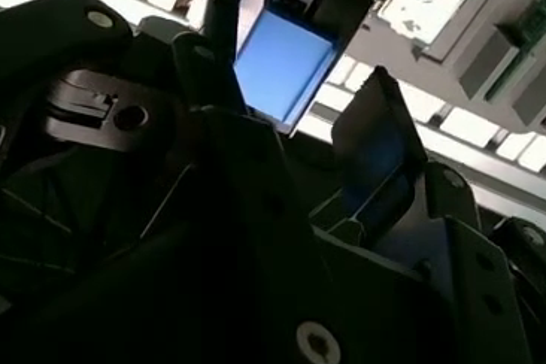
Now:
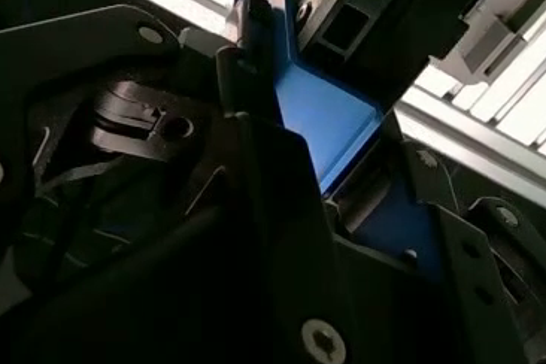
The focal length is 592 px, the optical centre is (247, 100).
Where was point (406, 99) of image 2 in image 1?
[442, 152]
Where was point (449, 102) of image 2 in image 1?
[493, 152]
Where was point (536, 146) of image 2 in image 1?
out of view
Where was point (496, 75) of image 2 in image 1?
out of view
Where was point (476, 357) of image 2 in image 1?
on the gripper
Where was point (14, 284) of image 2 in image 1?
on the gripper
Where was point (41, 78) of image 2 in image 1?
on the gripper
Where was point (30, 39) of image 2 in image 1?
on the gripper
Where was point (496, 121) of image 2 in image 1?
out of view
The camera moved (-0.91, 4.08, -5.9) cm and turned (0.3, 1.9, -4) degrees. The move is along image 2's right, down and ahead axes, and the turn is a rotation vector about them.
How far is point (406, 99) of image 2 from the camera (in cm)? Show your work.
In image 1: (442, 152)
Lens distortion: small
With the camera's turn undone = (442, 152) rotated by (-0.3, -1.9, 4) degrees = (416, 167)
Shift in y = 167 - 99 = 68 px
Pixels from centre = 167 - 100 = 67 px
Depth = (focal length × move down - pixels from centre × move ahead) / shift = (592 × 4.08 - 67 × (-5.9)) / 68 = (2415.36 - (-395.3)) / 68 = 2810.66 / 68 = 41.3 cm
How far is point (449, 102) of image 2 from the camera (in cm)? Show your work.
In image 1: (493, 152)
Lens distortion: small
With the camera's turn undone = (493, 152) rotated by (-0.3, -1.9, 4) degrees = (466, 171)
Shift in y = 171 - 102 = 69 px
Pixels from centre = 171 - 100 = 71 px
Depth = (focal length × move down - pixels from centre × move ahead) / shift = (592 × 4.08 - 71 × (-5.9)) / 69 = (2415.36 - (-418.9)) / 69 = 2834.26 / 69 = 41.1 cm
